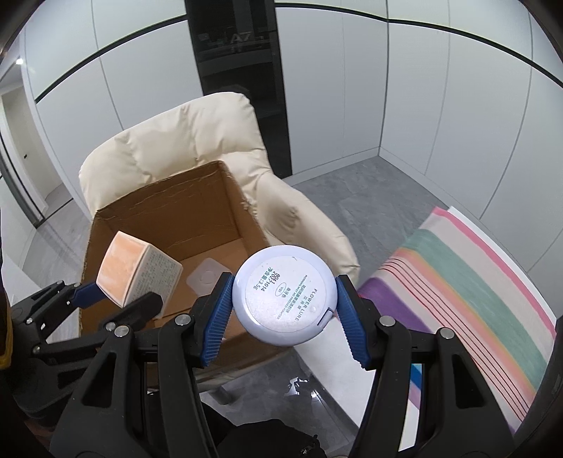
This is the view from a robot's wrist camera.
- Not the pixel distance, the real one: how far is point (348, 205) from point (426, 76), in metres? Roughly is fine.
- Around 0.92 metres
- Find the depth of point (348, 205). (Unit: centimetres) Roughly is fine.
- Around 116 centimetres
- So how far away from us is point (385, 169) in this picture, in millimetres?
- Around 1369 millimetres
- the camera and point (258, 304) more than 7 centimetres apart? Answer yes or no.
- Yes
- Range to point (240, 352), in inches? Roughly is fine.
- Around 9 inches
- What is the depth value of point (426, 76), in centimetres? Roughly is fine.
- Around 79 centimetres
